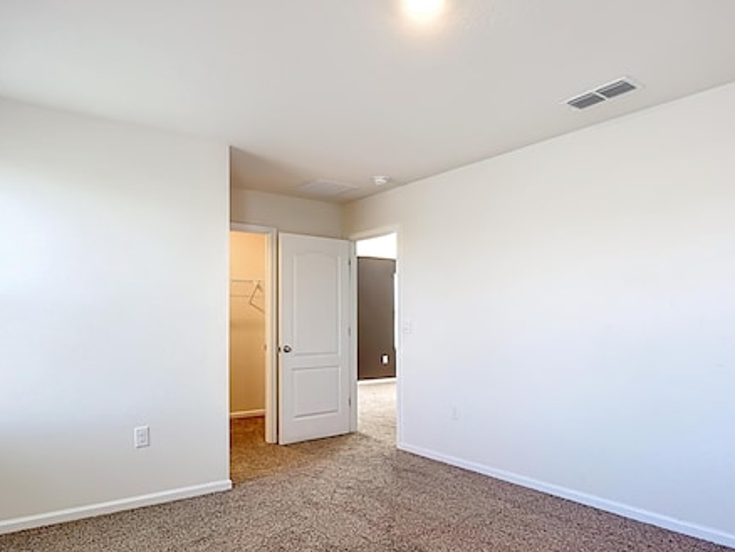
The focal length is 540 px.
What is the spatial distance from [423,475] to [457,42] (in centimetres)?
303

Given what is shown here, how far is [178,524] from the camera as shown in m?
3.14

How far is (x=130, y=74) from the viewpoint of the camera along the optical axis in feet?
9.51

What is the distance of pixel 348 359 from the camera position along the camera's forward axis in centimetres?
555

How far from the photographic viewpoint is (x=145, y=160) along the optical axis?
364 centimetres

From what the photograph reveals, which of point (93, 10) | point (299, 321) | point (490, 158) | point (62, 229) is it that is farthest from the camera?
point (299, 321)

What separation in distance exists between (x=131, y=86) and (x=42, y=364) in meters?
1.68

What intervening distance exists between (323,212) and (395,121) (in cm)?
236

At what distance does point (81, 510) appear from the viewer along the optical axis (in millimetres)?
3253

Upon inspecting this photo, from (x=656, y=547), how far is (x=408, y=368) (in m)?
2.57

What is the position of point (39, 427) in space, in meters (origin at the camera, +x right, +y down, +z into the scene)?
(-1.92, 0.89, 3.17)

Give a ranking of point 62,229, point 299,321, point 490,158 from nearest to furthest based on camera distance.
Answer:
1. point 62,229
2. point 490,158
3. point 299,321

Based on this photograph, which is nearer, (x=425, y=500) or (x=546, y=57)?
(x=546, y=57)

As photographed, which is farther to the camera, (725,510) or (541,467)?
(541,467)

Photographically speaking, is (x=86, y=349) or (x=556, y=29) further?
(x=86, y=349)

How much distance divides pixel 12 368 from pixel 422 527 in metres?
2.52

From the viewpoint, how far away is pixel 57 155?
335 cm

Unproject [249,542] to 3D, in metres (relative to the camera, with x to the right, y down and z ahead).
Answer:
(-0.64, 1.46, 2.84)

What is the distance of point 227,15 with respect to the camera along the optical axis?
236 cm

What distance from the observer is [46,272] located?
3261 millimetres

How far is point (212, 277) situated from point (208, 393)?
0.81m

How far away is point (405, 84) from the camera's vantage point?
297cm

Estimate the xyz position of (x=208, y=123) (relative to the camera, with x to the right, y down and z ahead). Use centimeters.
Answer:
(-100, -96, 357)
